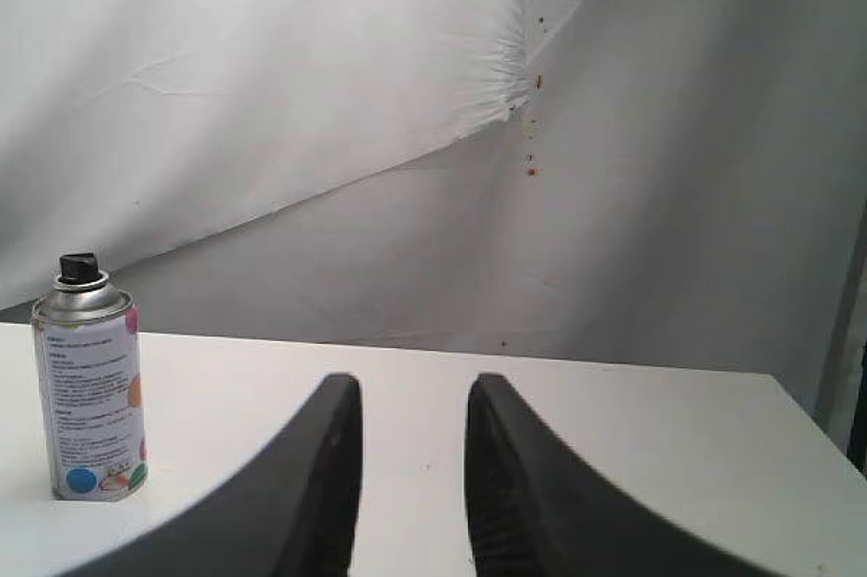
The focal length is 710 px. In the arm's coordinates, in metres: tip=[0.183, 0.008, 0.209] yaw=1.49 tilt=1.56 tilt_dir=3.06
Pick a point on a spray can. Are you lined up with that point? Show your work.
Spray can: at (91, 386)
Going straight down, the gripper lands: below the image
Offset right in the image ≈ -0.187 m
Offset up in the image ≈ 0.289 m
Image right, in the arm's axes = (cos(yaw), sin(yaw)) = (cos(1.49), sin(1.49)) = (0.081, 0.997)
Image up, in the arm's axes = (-sin(yaw), cos(yaw)) = (-0.997, 0.081)
Move = offset right × image right + offset up × image up = -0.187 × (0.081, 0.997) + 0.289 × (-0.997, 0.081) = (-0.303, -0.163) m
Target = tip + move = (0.183, 0.008) + (-0.303, -0.163) = (-0.120, -0.155) m
Distance to move = √((-0.303)² + (-0.163)²) = 0.344 m
Lined up (within 0.02 m)? 0.344 ≥ 0.02, so no
